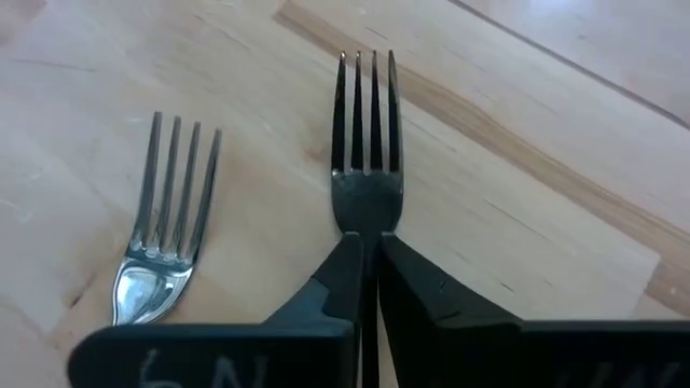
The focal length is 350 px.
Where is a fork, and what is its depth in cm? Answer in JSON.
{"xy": [364, 190], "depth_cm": 10.5}
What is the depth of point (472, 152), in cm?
10.4
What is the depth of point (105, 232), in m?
0.11
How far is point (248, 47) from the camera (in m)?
0.12
